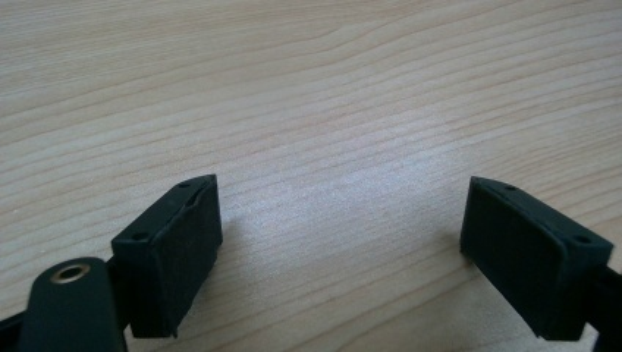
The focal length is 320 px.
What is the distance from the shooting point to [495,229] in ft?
0.251

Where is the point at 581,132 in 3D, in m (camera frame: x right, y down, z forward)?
(0.106, -0.017, 0.124)

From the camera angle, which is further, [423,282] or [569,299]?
[423,282]

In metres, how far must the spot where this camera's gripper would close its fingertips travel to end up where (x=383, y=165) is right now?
0.021

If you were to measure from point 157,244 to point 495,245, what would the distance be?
7.6cm

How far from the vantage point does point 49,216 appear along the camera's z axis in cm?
10.7

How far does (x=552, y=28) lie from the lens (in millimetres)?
154

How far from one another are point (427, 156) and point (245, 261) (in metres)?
0.075

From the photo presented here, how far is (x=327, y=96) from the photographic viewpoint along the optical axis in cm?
13.3

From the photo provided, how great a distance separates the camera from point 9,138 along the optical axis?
122 mm

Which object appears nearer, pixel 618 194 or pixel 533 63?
pixel 618 194

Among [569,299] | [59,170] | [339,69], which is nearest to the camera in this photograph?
[569,299]

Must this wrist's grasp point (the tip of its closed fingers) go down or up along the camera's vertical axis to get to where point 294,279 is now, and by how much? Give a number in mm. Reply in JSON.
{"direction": "down", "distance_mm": 24}

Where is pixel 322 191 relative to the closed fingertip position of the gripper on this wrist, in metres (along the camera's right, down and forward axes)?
(-0.006, -0.002, -0.002)

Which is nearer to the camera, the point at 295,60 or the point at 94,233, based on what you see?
the point at 94,233

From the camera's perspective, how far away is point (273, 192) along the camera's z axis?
0.111 metres

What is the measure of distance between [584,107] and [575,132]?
0.015 meters

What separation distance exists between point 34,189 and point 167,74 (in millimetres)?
67

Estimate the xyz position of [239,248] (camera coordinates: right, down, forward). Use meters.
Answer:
(-0.023, 0.023, 0.102)

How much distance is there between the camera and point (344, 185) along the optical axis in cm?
11.3

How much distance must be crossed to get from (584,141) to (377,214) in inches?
3.49

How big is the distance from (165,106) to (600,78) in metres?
0.187

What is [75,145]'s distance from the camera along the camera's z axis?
0.120 meters

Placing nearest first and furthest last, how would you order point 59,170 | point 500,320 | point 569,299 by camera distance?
point 569,299 → point 500,320 → point 59,170

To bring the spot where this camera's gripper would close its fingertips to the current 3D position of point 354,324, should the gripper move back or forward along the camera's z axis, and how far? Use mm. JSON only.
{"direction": "back", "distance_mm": 22}

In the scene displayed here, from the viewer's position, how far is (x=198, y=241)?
0.251 feet

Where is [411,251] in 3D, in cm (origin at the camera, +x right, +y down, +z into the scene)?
(3.2, 2.4, 10.2)
